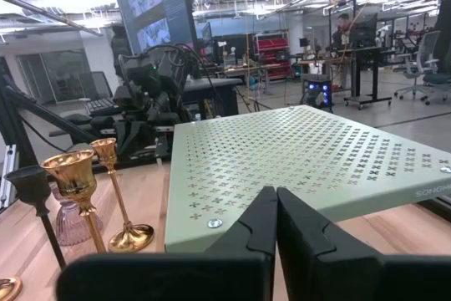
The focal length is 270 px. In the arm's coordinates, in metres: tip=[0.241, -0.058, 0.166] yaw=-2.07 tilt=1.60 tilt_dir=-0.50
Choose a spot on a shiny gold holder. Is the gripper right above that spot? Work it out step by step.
Shiny gold holder: pixel (131, 239)
Spot straight below the gripper: (282, 271)
Gap right in the image ≈ -0.208 m
Gap up in the image ≈ 0.242 m
Image right, in the arm's axes = (cos(yaw), sin(yaw)) = (cos(-2.07), sin(-2.07)) = (-0.479, -0.878)
Image up, in the arm's axes = (-sin(yaw), cos(yaw)) = (0.878, -0.479)
Move = gap right × image right + gap up × image up = -0.208 × (-0.479, -0.878) + 0.242 × (0.878, -0.479) = (0.312, 0.067) m
Goal = tip + move = (0.241, -0.058) + (0.312, 0.067) = (0.553, 0.009) m
Distance to move = √(0.312² + 0.067²) = 0.319 m
Lined up (within 0.02 m)? 0.319 ≥ 0.02, so no
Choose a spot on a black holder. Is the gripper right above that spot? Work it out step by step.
Black holder: pixel (27, 178)
Spot straight below the gripper: (282, 271)
Gap right in the image ≈ -0.212 m
Gap up in the image ≈ 0.119 m
Image right, in the arm's axes = (cos(yaw), sin(yaw)) = (cos(-2.07), sin(-2.07)) = (-0.479, -0.878)
Image up, in the arm's axes = (-sin(yaw), cos(yaw)) = (0.878, -0.479)
Move = gap right × image right + gap up × image up = -0.212 × (-0.479, -0.878) + 0.119 × (0.878, -0.479) = (0.206, 0.129) m
Goal = tip + move = (0.241, -0.058) + (0.206, 0.129) = (0.447, 0.071) m
Distance to move = √(0.206² + 0.129²) = 0.243 m
Lined up (within 0.02 m)? 0.243 ≥ 0.02, so no
